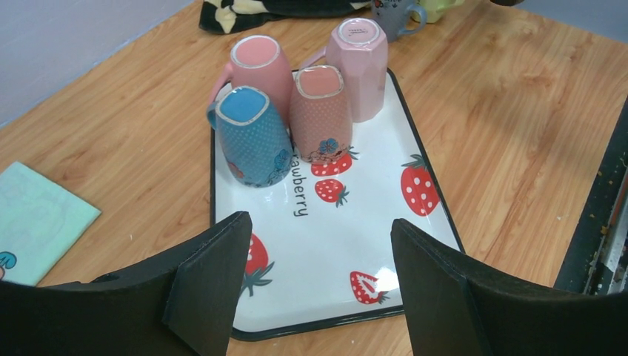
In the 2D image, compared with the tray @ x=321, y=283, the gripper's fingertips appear higher.
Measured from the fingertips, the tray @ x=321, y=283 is 207 mm away.
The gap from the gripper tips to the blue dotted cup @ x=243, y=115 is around 204 mm.
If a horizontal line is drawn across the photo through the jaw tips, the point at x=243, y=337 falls below it.
